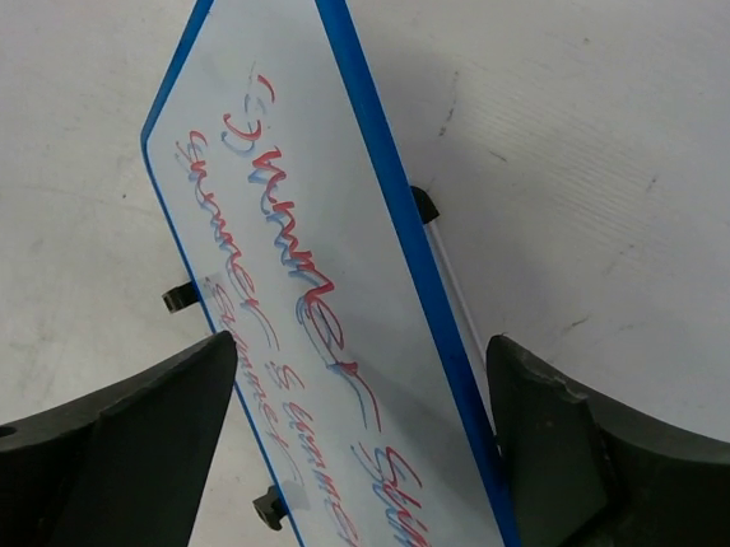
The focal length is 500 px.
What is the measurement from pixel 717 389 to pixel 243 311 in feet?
0.797

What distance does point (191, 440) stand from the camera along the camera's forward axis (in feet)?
0.371

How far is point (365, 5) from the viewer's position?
0.261 metres

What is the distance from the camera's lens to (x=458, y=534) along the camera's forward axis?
15.1cm

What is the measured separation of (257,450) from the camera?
0.337 meters

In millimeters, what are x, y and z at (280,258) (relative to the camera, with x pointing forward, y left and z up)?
(186, 31, 5)

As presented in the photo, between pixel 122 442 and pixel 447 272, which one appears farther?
pixel 447 272

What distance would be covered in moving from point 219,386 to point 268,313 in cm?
8.3

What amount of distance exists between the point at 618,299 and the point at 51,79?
0.364 meters

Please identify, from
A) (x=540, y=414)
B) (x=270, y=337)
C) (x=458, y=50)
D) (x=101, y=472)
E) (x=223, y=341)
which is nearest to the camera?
(x=101, y=472)

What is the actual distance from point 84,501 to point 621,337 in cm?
25.1

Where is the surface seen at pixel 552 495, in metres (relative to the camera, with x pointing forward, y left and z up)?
(0.091, -0.035, -0.042)

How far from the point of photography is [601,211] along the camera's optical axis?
246 mm

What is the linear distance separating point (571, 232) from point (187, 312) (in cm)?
23.9

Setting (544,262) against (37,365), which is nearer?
(544,262)

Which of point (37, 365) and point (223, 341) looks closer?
point (223, 341)

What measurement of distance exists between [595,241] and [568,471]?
7.54 inches

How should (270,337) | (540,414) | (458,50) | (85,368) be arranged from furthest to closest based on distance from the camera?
(85,368) > (458,50) > (270,337) > (540,414)

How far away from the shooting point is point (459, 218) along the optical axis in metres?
0.267

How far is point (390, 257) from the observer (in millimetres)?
131

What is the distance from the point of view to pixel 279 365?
0.744 ft

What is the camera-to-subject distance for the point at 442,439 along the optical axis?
0.140m

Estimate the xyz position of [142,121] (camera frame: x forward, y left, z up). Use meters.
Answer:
(0.311, 0.137, 0.093)
